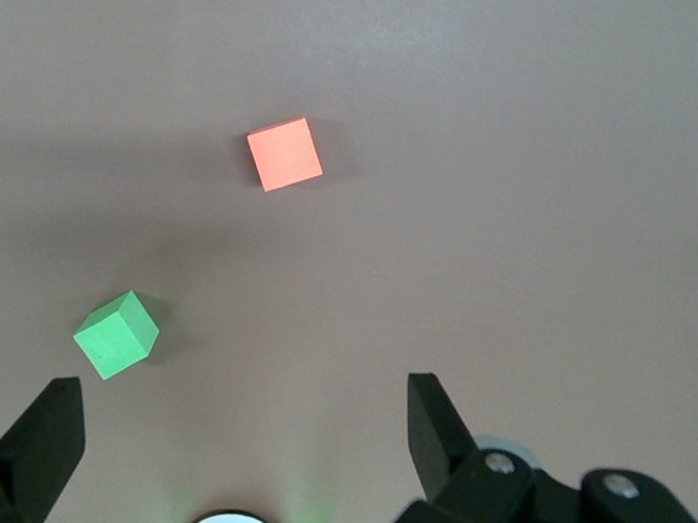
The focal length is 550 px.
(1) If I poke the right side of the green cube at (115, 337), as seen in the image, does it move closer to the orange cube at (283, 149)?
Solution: No.
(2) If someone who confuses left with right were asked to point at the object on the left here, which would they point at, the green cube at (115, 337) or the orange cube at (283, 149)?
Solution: The orange cube.
